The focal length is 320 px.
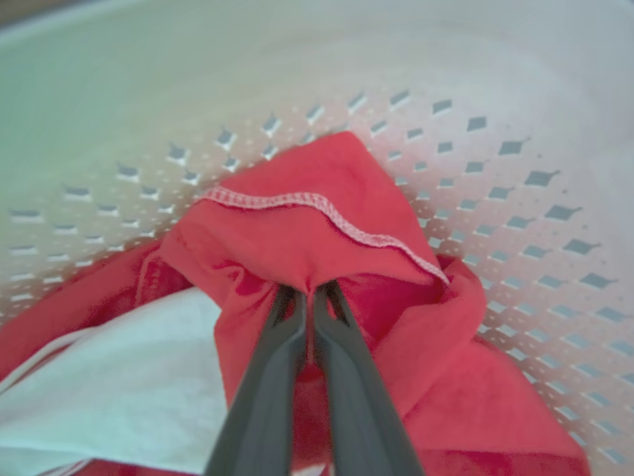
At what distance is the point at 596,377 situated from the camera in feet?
0.36

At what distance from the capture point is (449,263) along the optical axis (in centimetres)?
13.4

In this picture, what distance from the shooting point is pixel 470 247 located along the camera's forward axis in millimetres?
130

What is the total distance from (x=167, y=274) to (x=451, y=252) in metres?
0.11

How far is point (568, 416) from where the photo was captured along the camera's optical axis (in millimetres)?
126

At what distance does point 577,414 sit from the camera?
0.403ft

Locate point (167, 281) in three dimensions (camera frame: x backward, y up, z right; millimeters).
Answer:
(-116, -16, -55)

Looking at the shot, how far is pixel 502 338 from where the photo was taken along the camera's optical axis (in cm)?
14.0

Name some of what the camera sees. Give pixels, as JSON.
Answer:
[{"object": "red clothing", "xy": [302, 244]}, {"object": "perforated basket wall", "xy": [507, 172]}]

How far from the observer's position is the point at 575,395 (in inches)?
4.74

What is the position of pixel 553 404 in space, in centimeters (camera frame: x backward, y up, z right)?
(-13.0, -6.8, 9.7)

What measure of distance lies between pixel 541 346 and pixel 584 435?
4.1 centimetres

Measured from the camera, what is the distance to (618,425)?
0.11 m
